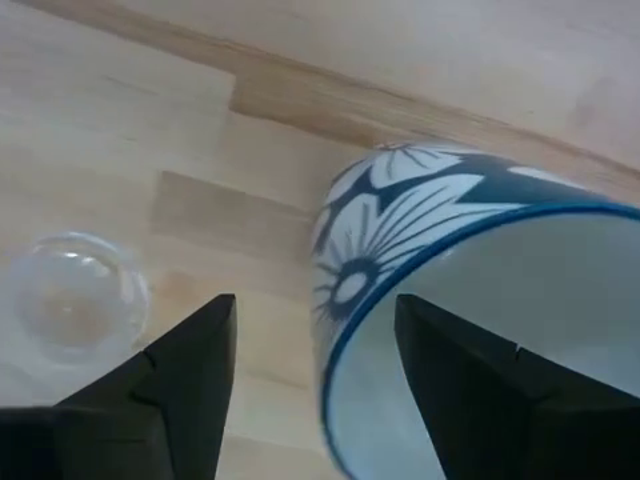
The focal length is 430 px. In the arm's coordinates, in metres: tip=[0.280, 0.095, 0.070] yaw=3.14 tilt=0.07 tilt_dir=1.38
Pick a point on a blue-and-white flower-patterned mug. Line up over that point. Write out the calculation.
Blue-and-white flower-patterned mug: pixel (452, 226)
Where the gripper would land: (327, 309)
Gap right in the picture ≈ 0.022 m
Gap up in the picture ≈ 0.030 m
Picture right, in the arm's axes = (cos(yaw), sin(yaw)) = (cos(3.14), sin(3.14)) = (-1.000, 0.002)
Picture up, in the arm's axes = (-sin(yaw), cos(yaw)) = (-0.002, -1.000)
Move = gap right × picture right + gap up × picture up = 0.022 × (-1.000, 0.002) + 0.030 × (-0.002, -1.000) = (-0.022, -0.030) m
Target = tip + move = (0.280, 0.095) + (-0.022, -0.030) = (0.258, 0.065) m
Distance to move = √((-0.022)² + (-0.030)²) = 0.037 m
Already lined up (within 0.02 m)? 0.037 ≥ 0.02, so no
